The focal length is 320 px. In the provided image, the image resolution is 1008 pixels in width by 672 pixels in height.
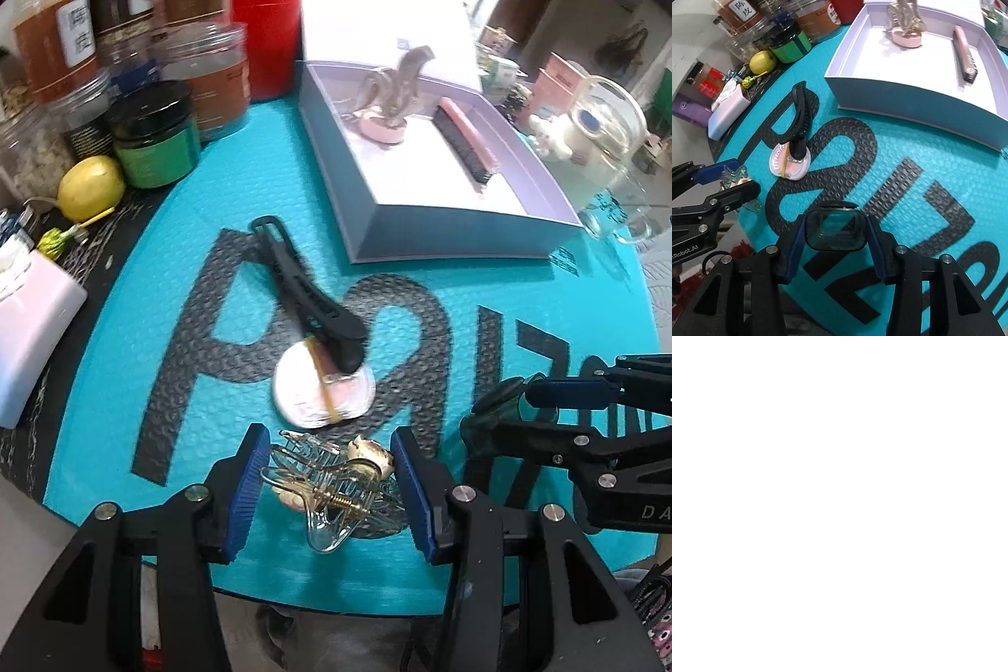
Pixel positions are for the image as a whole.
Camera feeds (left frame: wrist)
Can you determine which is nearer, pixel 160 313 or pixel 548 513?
pixel 548 513

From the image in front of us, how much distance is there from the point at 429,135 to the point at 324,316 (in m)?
0.281

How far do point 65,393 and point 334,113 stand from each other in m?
0.276

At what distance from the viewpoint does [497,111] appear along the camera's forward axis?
0.899 ft

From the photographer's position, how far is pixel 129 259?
0.191m

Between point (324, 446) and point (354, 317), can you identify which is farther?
point (354, 317)

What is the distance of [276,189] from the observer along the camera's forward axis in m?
0.232

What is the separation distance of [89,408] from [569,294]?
41.7 centimetres

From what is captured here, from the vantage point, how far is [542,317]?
238 millimetres

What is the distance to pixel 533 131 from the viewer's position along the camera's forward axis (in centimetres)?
26.5

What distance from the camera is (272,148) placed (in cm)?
25.1

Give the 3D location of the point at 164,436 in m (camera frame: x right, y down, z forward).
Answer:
(-0.097, 0.056, 0.155)

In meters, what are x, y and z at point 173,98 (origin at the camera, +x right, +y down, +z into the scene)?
(-0.118, -0.179, 0.164)

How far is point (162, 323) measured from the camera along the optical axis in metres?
0.179

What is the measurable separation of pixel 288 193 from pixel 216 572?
0.871ft

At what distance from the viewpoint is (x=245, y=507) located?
3.17 inches

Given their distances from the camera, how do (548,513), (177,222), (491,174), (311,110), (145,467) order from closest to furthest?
(548,513) → (145,467) → (177,222) → (311,110) → (491,174)
